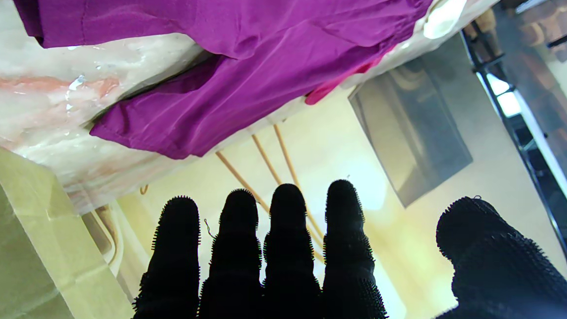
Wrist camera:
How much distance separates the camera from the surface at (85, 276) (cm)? About 22.3 cm.
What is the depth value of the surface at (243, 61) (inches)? About 10.4 in.
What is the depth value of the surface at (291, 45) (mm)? About 295 mm.
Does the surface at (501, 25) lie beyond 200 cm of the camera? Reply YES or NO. NO.
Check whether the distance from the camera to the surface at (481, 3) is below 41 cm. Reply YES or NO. NO.
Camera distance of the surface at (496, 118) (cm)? About 95.1 cm.
